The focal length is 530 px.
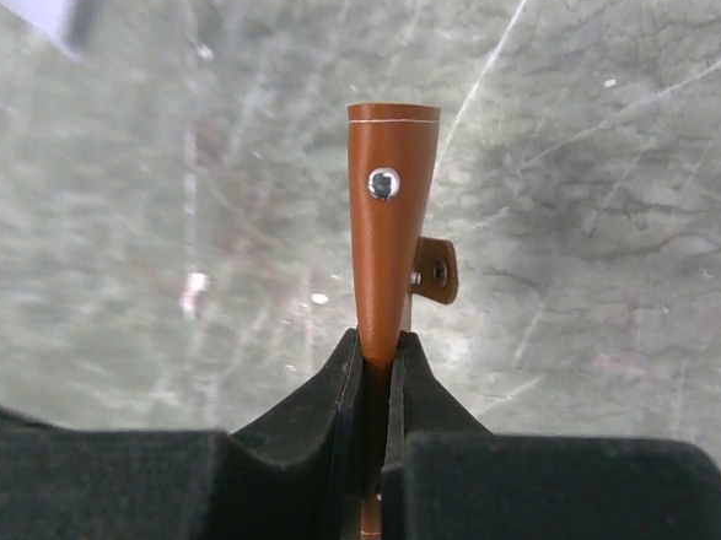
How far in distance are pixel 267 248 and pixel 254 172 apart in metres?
0.041

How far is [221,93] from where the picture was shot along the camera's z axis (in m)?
0.288

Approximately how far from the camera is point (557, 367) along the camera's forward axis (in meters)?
0.242

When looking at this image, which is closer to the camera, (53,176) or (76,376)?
(53,176)

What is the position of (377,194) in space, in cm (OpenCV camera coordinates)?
(0.4, -1.6, 11.2)

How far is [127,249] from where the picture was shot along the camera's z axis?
1.101 feet

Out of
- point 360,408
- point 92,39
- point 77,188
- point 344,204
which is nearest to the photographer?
point 360,408

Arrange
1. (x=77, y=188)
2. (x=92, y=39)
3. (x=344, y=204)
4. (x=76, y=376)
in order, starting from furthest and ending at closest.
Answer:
(x=76, y=376)
(x=77, y=188)
(x=92, y=39)
(x=344, y=204)

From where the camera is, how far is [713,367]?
21.5 centimetres

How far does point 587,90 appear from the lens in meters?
0.217

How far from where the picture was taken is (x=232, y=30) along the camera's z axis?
27.9 cm

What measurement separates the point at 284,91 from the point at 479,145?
0.341 ft

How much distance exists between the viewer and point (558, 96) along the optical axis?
0.222m

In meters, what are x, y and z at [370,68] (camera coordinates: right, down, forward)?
(0.005, -0.096, 0.253)

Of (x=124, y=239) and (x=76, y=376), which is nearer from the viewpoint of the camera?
(x=124, y=239)

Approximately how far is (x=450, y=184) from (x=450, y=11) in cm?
7.6

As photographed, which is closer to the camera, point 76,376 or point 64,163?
point 64,163

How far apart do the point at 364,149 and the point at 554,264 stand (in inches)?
5.99

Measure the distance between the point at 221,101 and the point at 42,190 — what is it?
15.0cm

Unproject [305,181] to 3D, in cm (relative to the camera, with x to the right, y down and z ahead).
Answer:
(-2.8, -4.6, 27.8)

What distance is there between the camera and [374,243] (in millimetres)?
115

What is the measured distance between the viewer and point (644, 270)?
220 mm

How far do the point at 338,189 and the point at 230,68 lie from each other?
0.087 m
